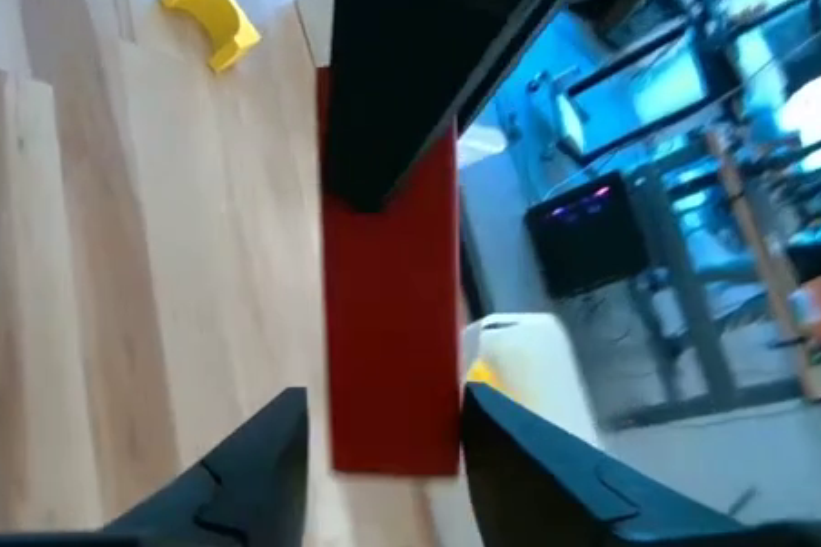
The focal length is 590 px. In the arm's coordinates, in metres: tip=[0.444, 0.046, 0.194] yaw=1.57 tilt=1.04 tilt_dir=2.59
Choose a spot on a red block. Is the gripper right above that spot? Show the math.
Red block: at (391, 249)
Going straight down, the gripper lands at: (390, 408)
Gap right in the picture ~ -0.012 m
Gap up in the picture ~ 0.024 m
Picture right, in the arm's axes = (cos(yaw), sin(yaw)) = (cos(1.57), sin(1.57)) = (0.001, 1.000)
Picture up, in the arm's axes = (-sin(yaw), cos(yaw)) = (-1.000, 0.001)
Move = gap right * picture right + gap up * picture up = -0.012 * (0.001, 1.000) + 0.024 * (-1.000, 0.001) = (-0.024, -0.012) m
Goal = tip + move = (0.444, 0.046) + (-0.024, -0.012) = (0.420, 0.034) m
Length of the move = sqrt((-0.024)**2 + (-0.012)**2) = 0.027 m
Lined up (within 0.02 m)? 0.027 >= 0.02, so no
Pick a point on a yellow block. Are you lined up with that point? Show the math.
Yellow block: at (218, 19)
Going straight down, the gripper lands at: (390, 408)
Gap right in the picture ~ 0.047 m, ignoring height (the point only appears left of the landing spot because of the viewpoint)
Gap up in the picture ~ 0.332 m
Picture right, in the arm's axes = (cos(yaw), sin(yaw)) = (cos(1.57), sin(1.57)) = (0.001, 1.000)
Picture up, in the arm's axes = (-sin(yaw), cos(yaw)) = (-1.000, 0.001)
Move = gap right * picture right + gap up * picture up = 0.047 * (0.001, 1.000) + 0.332 * (-1.000, 0.001) = (-0.332, 0.047) m
Goal = tip + move = (0.444, 0.046) + (-0.332, 0.047) = (0.112, 0.093) m
Length of the move = sqrt((-0.332)**2 + 0.047**2) = 0.335 m
Lined up (within 0.02 m)? 0.335 >= 0.02, so no
